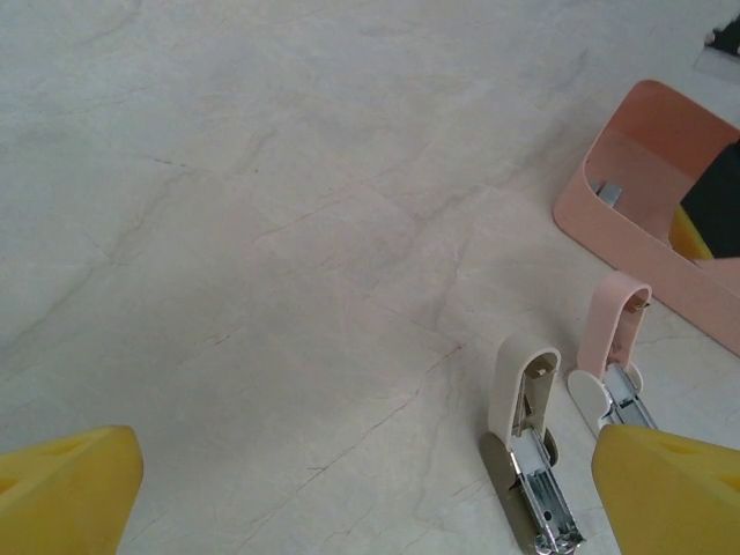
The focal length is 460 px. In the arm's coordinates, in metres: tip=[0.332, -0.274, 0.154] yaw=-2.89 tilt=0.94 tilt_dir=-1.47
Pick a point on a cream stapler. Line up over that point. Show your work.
Cream stapler: pixel (528, 444)
Where the gripper would land: (308, 483)
Gap right in the picture: about 0.102 m
Gap up in the picture: about 0.015 m
Picture right, in the arm's axes = (cos(yaw), sin(yaw)) = (cos(-2.89), sin(-2.89)) = (-0.969, -0.249)
Picture up, in the arm's axes = (-sin(yaw), cos(yaw)) = (0.249, -0.969)
Move = gap right * picture right + gap up * picture up = 0.102 * (-0.969, -0.249) + 0.015 * (0.249, -0.969) = (-0.095, -0.040) m
Goal = tip + move = (0.332, -0.274) + (-0.095, -0.040) = (0.237, -0.314) m
Distance to move = sqrt((-0.095)^2 + (-0.040)^2) = 0.103 m
Lined up before the move (within 0.02 m)? 0.103 >= 0.02, so no
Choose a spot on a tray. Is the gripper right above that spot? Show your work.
Tray: pixel (649, 174)
Where the gripper would land: (308, 483)
Gap right in the picture: about 0.241 m
Gap up in the picture: about 0.208 m
Picture right, in the arm's axes = (cos(yaw), sin(yaw)) = (cos(-2.89), sin(-2.89)) = (-0.969, -0.249)
Picture up, in the arm's axes = (-sin(yaw), cos(yaw)) = (0.249, -0.969)
Move = gap right * picture right + gap up * picture up = 0.241 * (-0.969, -0.249) + 0.208 * (0.249, -0.969) = (-0.182, -0.262) m
Goal = tip + move = (0.332, -0.274) + (-0.182, -0.262) = (0.150, -0.536) m
Distance to move = sqrt((-0.182)^2 + (-0.262)^2) = 0.319 m
Lined up (within 0.02 m)? 0.319 >= 0.02, so no
